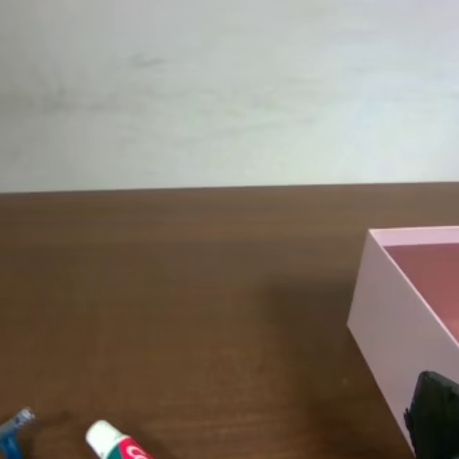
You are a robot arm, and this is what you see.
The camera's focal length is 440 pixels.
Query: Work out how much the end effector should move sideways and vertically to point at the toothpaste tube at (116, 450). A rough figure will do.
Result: Adjust 5 centimeters left and 14 centimeters down.
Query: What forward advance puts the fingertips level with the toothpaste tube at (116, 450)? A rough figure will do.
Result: About 10 centimeters.
